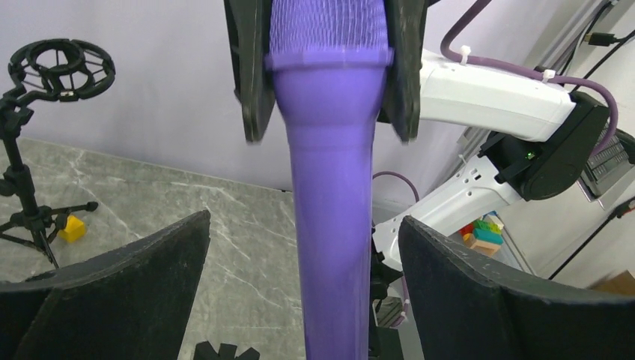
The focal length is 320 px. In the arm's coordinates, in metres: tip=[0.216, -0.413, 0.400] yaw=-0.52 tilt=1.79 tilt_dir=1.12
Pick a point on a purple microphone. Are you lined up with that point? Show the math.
Purple microphone: pixel (329, 58)
Where the gripper would land if it went straight down: (303, 220)
Gap right in the image ≈ -0.013 m (measured parallel to the ground, though from here the point appears right of the landing spot)
Gap up in the image ≈ -0.004 m
Image right, in the arm's axes = (cos(yaw), sin(yaw)) = (cos(-0.52), sin(-0.52)) = (0.868, -0.497)
Image up, in the arm's axes = (-sin(yaw), cos(yaw)) = (0.497, 0.868)
Move = gap right × image right + gap up × image up = -0.013 × (0.868, -0.497) + (-0.004) × (0.497, 0.868) = (-0.013, 0.003) m
Goal = tip + move = (0.216, -0.413) + (-0.013, 0.003) = (0.203, -0.410) m
Length of the move = √((-0.013)² + 0.003²) = 0.013 m
Lined up (within 0.02 m)? 0.013 < 0.02, so yes
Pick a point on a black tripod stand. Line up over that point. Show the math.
Black tripod stand: pixel (56, 89)
Where the gripper would land if it went straight down: (303, 220)
Gap right in the image ≈ -0.258 m
Gap up in the image ≈ 0.228 m
Image right, in the arm's axes = (cos(yaw), sin(yaw)) = (cos(-0.52), sin(-0.52)) = (0.868, -0.497)
Image up, in the arm's axes = (-sin(yaw), cos(yaw)) = (0.497, 0.868)
Move = gap right × image right + gap up × image up = -0.258 × (0.868, -0.497) + 0.228 × (0.497, 0.868) = (-0.111, 0.326) m
Goal = tip + move = (0.216, -0.413) + (-0.111, 0.326) = (0.105, -0.087) m
Length of the move = √((-0.111)² + 0.326²) = 0.344 m
Lined up already (within 0.02 m)? 0.344 ≥ 0.02, so no
